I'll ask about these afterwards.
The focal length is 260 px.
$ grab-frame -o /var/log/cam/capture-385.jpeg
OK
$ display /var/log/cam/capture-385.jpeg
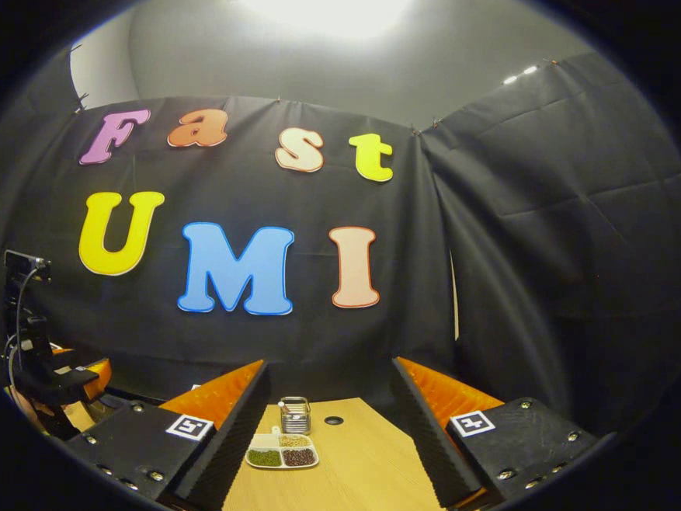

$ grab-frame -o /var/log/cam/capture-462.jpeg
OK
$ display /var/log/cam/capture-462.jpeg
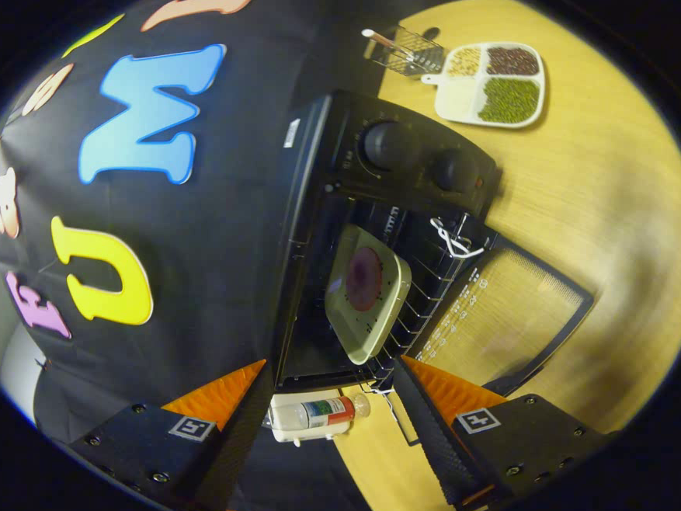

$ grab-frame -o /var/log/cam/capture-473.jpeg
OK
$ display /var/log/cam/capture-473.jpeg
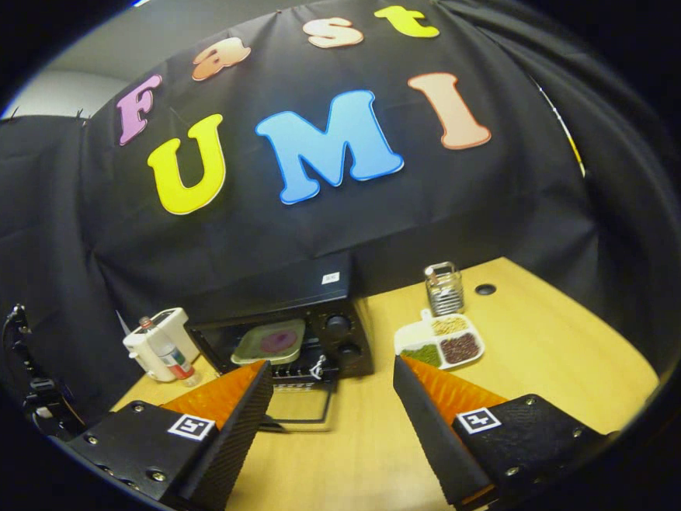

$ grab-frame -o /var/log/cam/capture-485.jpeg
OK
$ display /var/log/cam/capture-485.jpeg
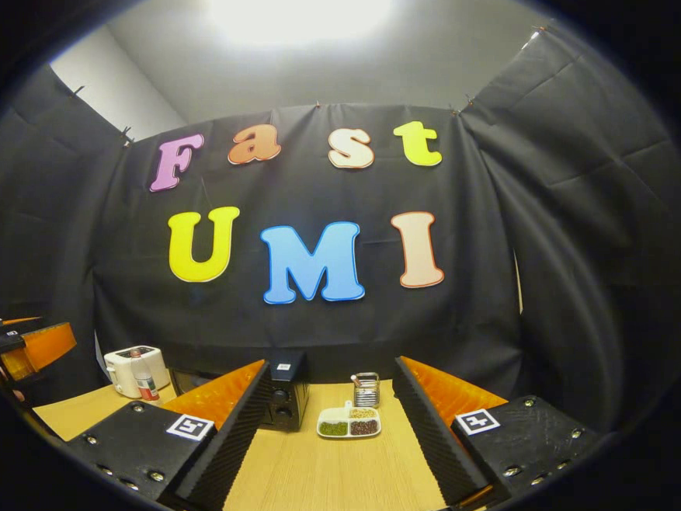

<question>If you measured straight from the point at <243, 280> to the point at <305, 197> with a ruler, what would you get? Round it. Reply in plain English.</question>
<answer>approx 16 inches</answer>
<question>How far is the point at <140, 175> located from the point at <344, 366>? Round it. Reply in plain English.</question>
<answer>They're about 54 inches apart.</answer>
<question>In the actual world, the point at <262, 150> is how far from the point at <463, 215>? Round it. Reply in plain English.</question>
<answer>Roughly 34 inches.</answer>
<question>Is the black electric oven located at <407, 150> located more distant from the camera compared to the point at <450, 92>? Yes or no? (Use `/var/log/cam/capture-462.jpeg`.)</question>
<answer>No</answer>
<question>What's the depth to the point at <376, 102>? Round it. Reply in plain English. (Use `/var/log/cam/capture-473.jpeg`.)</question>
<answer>The camera is 23 inches from the point at <376, 102>.</answer>
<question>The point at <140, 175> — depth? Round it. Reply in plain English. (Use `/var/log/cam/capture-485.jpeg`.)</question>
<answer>Depth: 35 inches.</answer>
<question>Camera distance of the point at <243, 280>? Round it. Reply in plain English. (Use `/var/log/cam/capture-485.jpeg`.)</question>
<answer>Depth: 33 inches.</answer>
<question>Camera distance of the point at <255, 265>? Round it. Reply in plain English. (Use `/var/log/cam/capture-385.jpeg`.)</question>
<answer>27 inches.</answer>
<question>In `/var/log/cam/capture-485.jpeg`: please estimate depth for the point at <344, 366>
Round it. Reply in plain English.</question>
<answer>It's 31 inches away.</answer>
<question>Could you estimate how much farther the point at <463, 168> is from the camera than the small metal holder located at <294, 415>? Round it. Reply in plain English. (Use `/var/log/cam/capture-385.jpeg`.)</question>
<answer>About 16 inches further away.</answer>
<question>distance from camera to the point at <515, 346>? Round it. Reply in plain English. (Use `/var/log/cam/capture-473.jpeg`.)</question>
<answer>Roughly 14 inches.</answer>
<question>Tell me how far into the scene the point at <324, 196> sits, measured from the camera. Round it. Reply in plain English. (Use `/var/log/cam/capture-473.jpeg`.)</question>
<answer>About 27 inches from the camera.</answer>
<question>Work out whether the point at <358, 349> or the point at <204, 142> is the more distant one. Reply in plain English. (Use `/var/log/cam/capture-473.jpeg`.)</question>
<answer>Looks like the point at <204, 142>.</answer>
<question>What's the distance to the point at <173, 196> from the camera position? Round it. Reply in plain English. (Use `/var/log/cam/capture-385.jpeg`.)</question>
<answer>About 25 inches from the camera.</answer>
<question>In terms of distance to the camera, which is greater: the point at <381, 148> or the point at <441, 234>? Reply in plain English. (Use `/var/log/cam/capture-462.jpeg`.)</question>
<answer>I think the point at <441, 234>.</answer>
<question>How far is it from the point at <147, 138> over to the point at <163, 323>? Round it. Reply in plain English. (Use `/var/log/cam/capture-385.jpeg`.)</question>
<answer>About 31 inches apart.</answer>
